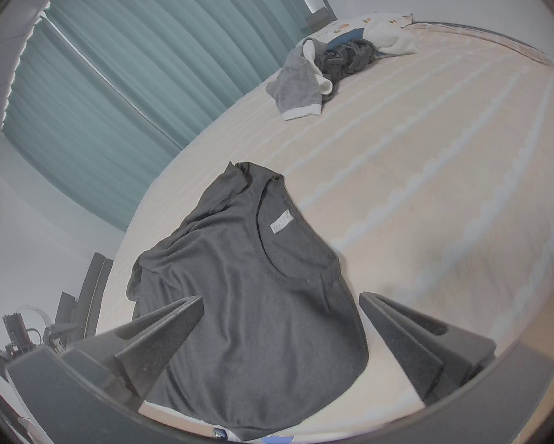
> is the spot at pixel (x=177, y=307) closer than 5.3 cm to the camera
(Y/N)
N
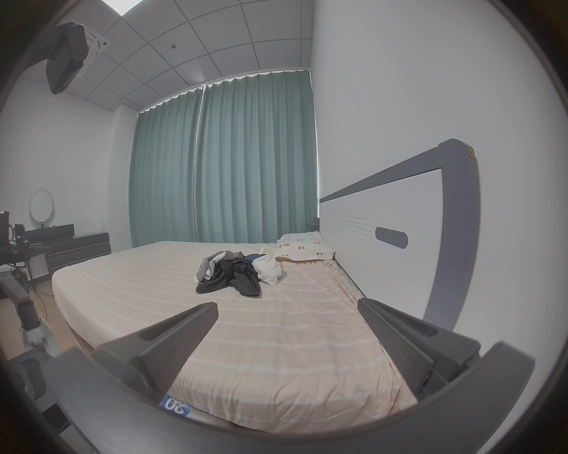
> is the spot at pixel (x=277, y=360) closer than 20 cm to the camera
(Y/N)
N
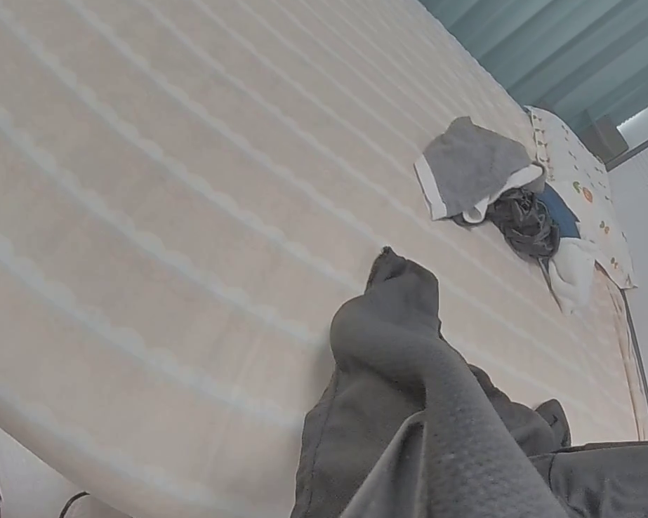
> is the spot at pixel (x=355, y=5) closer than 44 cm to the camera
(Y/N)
N
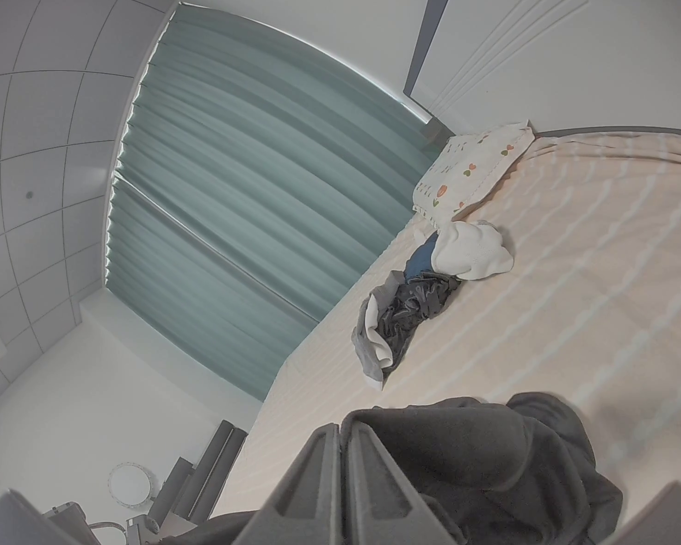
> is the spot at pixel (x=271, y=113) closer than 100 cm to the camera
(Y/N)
N
